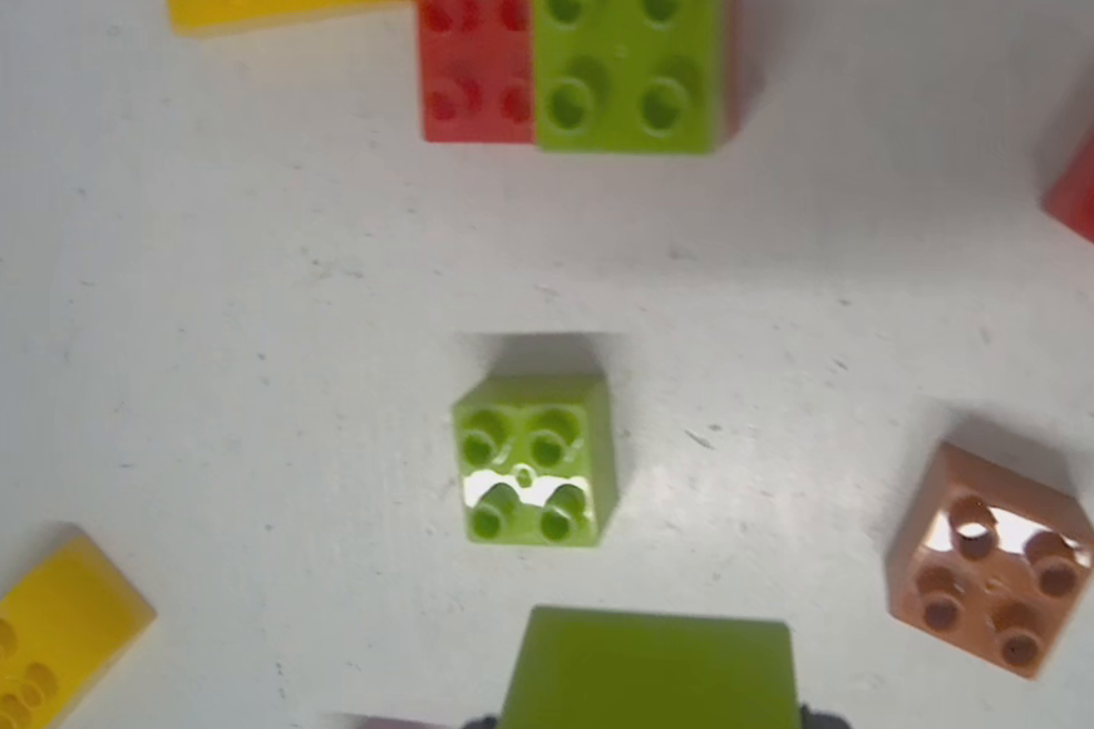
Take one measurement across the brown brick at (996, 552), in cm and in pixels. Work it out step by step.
True span ≈ 3.5 cm
Opposite edges: (953, 645), (1031, 480)
Apparent span = sqrt((1031 - 953)^2 + (645 - 480)^2) = 183 px
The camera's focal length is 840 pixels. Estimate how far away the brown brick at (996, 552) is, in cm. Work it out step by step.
Distance = focal length * true span / apparent span = 840 * 3.5 / 183 = 16.1 cm
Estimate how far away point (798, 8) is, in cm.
16.9
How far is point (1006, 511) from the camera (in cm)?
16.5
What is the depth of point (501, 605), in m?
0.214
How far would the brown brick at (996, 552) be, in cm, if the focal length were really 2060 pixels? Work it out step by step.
Distance = focal length * true span / apparent span = 2060 * 3.5 / 183 = 39.4 cm
